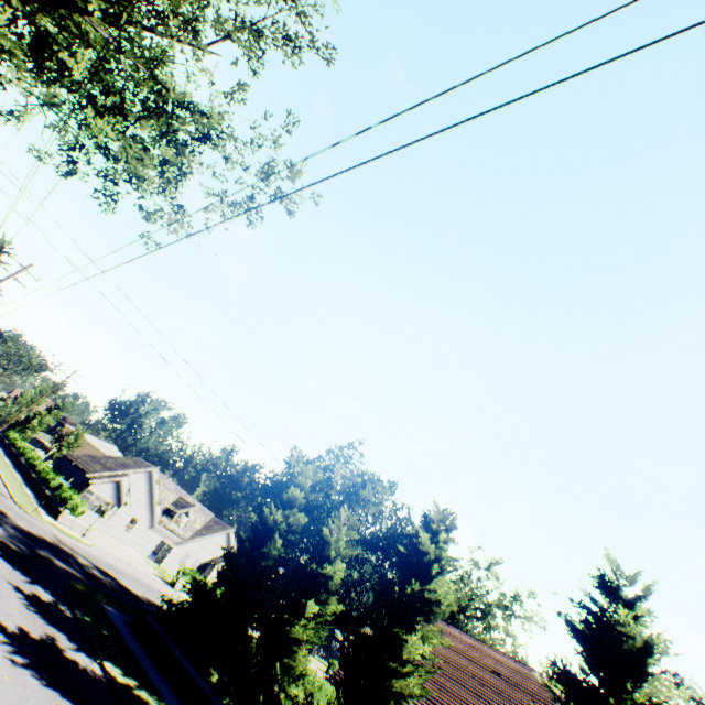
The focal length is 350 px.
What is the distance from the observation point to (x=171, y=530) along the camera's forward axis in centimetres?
4303

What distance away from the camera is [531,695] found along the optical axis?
48.9 ft

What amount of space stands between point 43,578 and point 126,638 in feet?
14.7

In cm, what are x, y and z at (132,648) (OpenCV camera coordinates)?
(-909, 1224, 1459)

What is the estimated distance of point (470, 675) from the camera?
15.6m

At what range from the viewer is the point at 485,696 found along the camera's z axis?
1459cm

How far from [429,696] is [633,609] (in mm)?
8944

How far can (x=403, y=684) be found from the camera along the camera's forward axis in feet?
37.5

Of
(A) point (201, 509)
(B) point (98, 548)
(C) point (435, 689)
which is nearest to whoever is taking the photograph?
(C) point (435, 689)

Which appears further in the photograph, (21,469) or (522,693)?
(21,469)

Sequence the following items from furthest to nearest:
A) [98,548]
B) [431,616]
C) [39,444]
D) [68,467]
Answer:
[39,444], [68,467], [98,548], [431,616]

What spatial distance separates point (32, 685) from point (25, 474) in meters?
37.7

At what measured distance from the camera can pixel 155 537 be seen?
41.9m

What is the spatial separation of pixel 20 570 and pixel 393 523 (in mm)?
17344

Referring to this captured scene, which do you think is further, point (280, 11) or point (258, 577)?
point (258, 577)

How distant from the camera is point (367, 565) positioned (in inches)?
1072

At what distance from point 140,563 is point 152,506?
8042 millimetres

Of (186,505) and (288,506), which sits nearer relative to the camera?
(288,506)

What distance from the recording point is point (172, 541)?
43.3 meters

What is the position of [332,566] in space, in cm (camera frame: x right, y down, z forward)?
(-95, 1000, 1645)

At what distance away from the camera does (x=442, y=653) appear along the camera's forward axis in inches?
661

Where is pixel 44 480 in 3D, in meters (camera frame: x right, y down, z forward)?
(-30.76, 12.82, 35.22)

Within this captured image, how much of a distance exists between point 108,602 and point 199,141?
22.7 meters
